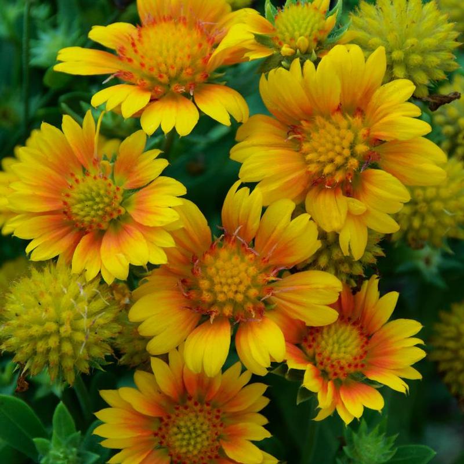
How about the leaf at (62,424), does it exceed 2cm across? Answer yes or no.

no

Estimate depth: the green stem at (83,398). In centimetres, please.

In this image, the depth of the green stem at (83,398) is roughly 38.7cm.

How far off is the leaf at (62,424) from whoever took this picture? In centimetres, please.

The leaf at (62,424) sits 36.7cm from the camera.

